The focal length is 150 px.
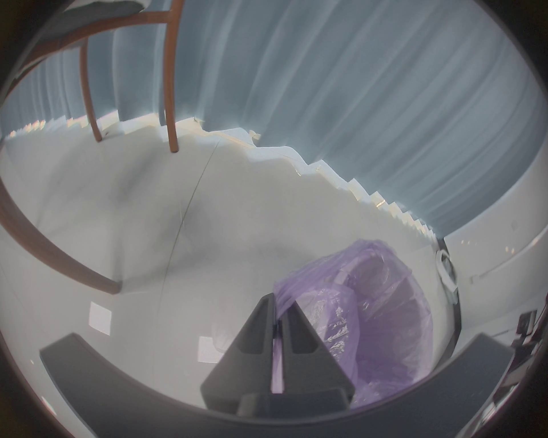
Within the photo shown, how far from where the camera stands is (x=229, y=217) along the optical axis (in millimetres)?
378

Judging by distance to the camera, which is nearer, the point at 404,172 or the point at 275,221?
the point at 275,221

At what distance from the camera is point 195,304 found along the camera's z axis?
25.2 centimetres

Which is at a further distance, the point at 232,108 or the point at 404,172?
the point at 404,172

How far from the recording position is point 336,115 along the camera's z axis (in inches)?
16.43

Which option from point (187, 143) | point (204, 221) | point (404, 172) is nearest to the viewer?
point (204, 221)

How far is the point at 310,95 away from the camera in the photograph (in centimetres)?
39.8

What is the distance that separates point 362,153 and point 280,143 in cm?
35.2

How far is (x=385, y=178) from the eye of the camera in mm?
609

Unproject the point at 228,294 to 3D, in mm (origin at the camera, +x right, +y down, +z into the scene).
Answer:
(-97, 160, 288)

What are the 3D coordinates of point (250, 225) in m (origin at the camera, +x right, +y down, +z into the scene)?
(-0.061, 0.016, 0.392)

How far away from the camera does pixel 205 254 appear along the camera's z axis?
31.0 cm

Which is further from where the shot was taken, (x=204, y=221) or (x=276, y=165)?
(x=276, y=165)

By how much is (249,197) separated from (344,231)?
368 millimetres

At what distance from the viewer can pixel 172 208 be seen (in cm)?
32.6

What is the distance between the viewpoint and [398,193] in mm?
704

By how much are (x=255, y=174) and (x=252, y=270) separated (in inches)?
12.42

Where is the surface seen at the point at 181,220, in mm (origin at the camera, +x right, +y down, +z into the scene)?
(-223, 3, 322)

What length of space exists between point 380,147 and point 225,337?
0.778 metres

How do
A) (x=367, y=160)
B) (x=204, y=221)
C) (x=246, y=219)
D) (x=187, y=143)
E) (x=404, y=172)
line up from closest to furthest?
(x=204, y=221) < (x=246, y=219) < (x=187, y=143) < (x=367, y=160) < (x=404, y=172)

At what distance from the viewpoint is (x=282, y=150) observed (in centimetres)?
61.4

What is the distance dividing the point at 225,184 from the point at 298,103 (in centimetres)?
36.2

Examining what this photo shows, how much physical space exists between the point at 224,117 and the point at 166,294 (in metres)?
0.553
